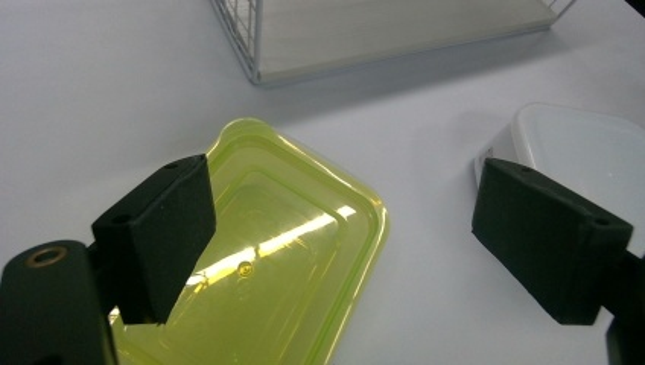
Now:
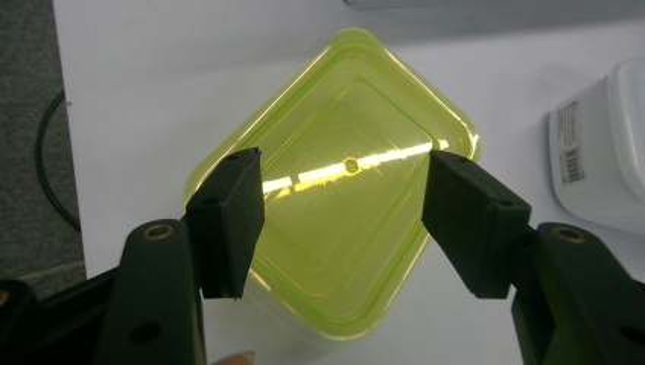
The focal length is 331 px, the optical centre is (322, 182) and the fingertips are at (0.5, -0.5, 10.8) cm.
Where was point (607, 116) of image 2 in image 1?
[518, 161]
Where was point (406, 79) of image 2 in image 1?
[302, 161]
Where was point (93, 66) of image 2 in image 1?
out of view
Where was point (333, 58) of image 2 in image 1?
[224, 152]
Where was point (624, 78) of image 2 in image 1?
[524, 123]
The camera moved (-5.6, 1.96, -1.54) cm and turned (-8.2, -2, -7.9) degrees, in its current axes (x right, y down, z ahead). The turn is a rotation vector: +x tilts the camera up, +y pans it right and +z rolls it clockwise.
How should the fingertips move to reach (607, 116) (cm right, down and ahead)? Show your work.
In image 1: (518, 161)
Lens distortion: small
Corrected for the turn = (518, 161) rotated by (8.2, 2, 7.9) degrees = (541, 141)
Shift in x = 541 - 607 = -66 px
Pixels from centre = 541 - 322 = 219 px
Depth = (focal length * move right - pixels from centre * move ahead) / shift = (331 * (-5.6) - 219 * (-1.54)) / (-66) = (-1853.6 - (-337.26)) / (-66) = -1516.34 / (-66) = 23.0 cm
Right of the camera: about 20.0 cm
Down from the camera: about -4.7 cm
From the fingertips = (right, down, depth) - fingertips = (20.0, -4.7, 23.0) - (0.5, -0.5, 10.8) = (19.5, -4.2, 12.2) cm
Is that point where the fingertips would close? no
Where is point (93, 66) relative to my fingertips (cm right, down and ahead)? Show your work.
In image 1: out of view, so can't triangulate
Depth by eye: about 20.6 cm
Right of the camera: about -14.4 cm
Down from the camera: about -7.3 cm
From the fingertips = (right, down, depth) - fingertips = (-14.4, -7.3, 20.6) - (0.5, -0.5, 10.8) = (-14.9, -6.8, 9.8) cm
Is that point where the fingertips would close? no
